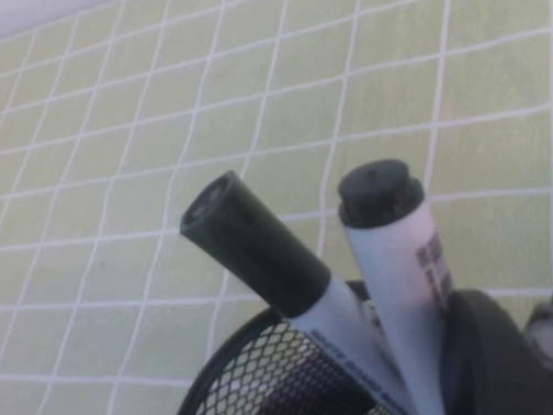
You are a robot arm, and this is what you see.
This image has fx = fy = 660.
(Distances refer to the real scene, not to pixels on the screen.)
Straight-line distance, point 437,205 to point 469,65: 6.9 cm.
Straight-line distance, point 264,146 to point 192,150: 4.8 cm.
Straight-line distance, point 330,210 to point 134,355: 11.6 cm.
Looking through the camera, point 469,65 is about 29.2 cm away.
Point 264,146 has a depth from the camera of 33.2 cm.
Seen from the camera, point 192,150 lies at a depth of 35.9 cm.
